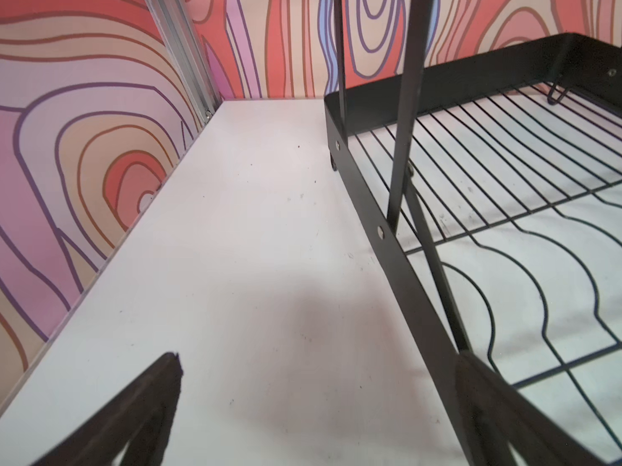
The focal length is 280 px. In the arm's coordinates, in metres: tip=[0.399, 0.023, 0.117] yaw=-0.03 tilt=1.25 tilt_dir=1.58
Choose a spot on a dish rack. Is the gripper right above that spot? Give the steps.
Dish rack: at (537, 154)
Going straight down, the gripper lands at: (333, 432)
Gap right in the image ≈ 0.193 m
Gap up in the image ≈ 0.177 m
Image right, in the arm's axes = (cos(yaw), sin(yaw)) = (cos(-0.03), sin(-0.03)) = (1.000, -0.030)
Image up, in the arm's axes = (-sin(yaw), cos(yaw)) = (0.030, 1.000)
Move = gap right × image right + gap up × image up = 0.193 × (1.000, -0.030) + 0.177 × (0.030, 1.000) = (0.198, 0.171) m
Goal = tip + move = (0.399, 0.023) + (0.198, 0.171) = (0.597, 0.194) m
Length of the move = √(0.198² + 0.171²) = 0.262 m
Lined up (within 0.02 m)? 0.262 ≥ 0.02, so no
